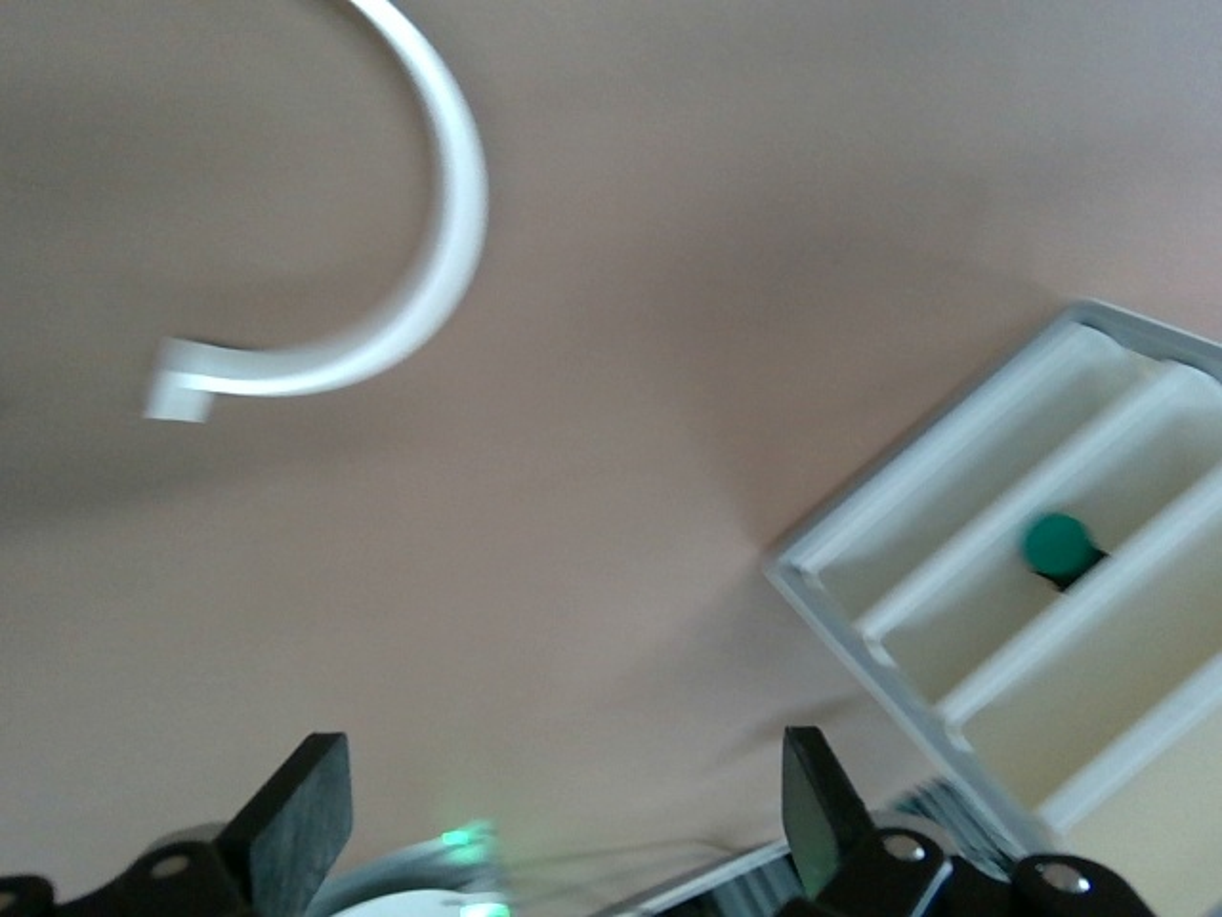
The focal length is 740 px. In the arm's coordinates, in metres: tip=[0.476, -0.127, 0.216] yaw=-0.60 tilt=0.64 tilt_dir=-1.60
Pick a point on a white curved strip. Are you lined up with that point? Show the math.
White curved strip: at (197, 371)
Where the gripper would land if lowered straight down: (408, 347)
Gap right in the image ~ -0.082 m
Gap up in the image ~ 0.014 m (measured parallel to the ground, though from here the point appears below the landing spot)
Image right, in the arm's axes = (cos(yaw), sin(yaw)) = (cos(-0.60), sin(-0.60)) = (0.825, -0.565)
Image up, in the arm's axes = (-sin(yaw), cos(yaw)) = (0.565, 0.825)
Move = gap right * image right + gap up * image up = -0.082 * (0.825, -0.565) + 0.014 * (0.565, 0.825) = (-0.060, 0.058) m
New position = tip + move = (0.476, -0.127) + (-0.060, 0.058) = (0.416, -0.069) m
Length of the move = sqrt((-0.060)**2 + 0.058**2) = 0.083 m
Lined up (within 0.02 m)? 0.083 >= 0.02, so no
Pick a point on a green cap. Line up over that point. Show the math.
Green cap: at (1058, 549)
Where the gripper would land if lowered straight down: (408, 347)
Gap right in the image ~ 0.361 m
Gap up in the image ~ -0.168 m
Image right, in the arm's axes = (cos(yaw), sin(yaw)) = (cos(-0.60), sin(-0.60)) = (0.825, -0.565)
Image up, in the arm's axes = (-sin(yaw), cos(yaw)) = (0.565, 0.825)
Move = gap right * image right + gap up * image up = 0.361 * (0.825, -0.565) + (-0.168) * (0.565, 0.825) = (0.203, -0.343) m
New position = tip + move = (0.476, -0.127) + (0.203, -0.343) = (0.679, -0.470) m
Length of the move = sqrt(0.203**2 + (-0.343)**2) = 0.399 m
Lined up before the move (within 0.02 m)? 0.399 >= 0.02, so no
